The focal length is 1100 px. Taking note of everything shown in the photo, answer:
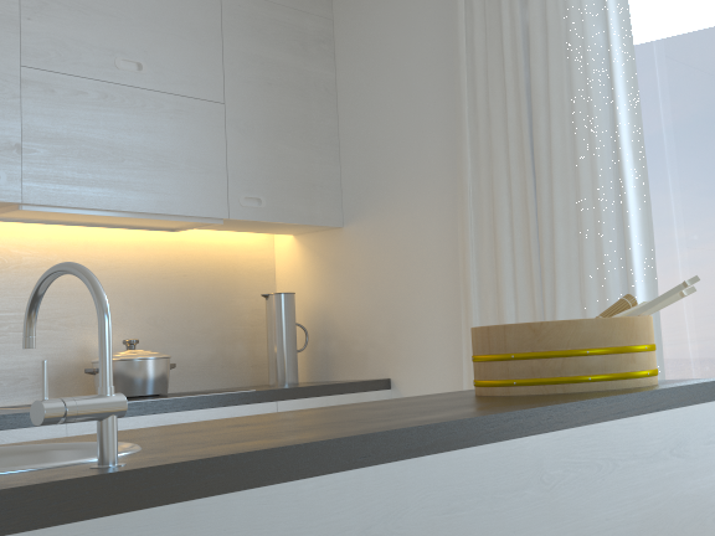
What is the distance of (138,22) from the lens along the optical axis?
146 inches

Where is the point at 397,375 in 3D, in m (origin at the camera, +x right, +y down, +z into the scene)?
(0.15, 0.40, 4.18)

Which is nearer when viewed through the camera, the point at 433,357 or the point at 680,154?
the point at 680,154

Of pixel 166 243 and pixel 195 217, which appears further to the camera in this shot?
pixel 166 243

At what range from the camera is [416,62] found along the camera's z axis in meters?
4.15

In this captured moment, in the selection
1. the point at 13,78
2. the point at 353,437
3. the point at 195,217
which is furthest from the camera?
the point at 195,217

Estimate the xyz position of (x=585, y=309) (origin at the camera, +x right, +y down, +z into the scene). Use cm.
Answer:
(74, 14, 353)

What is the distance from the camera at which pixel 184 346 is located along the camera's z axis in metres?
4.24

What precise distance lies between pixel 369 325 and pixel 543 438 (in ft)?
8.62

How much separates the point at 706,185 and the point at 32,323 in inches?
106

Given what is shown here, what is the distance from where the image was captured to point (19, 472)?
1165 millimetres

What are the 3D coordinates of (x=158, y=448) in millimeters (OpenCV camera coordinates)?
(-237, 215, 1360)

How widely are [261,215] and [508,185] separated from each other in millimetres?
915

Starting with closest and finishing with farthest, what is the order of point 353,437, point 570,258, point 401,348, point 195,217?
point 353,437 → point 570,258 → point 195,217 → point 401,348

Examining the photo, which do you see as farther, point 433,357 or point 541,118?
point 433,357

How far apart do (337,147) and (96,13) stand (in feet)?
3.80

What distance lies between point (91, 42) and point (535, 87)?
1.46 m

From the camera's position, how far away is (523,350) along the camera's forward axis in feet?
6.88

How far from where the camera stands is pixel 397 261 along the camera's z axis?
4.19m

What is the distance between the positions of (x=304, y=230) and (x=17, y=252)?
112 cm

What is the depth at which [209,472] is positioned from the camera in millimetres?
1175

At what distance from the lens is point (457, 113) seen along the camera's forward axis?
3940 millimetres

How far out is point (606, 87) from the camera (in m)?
3.58
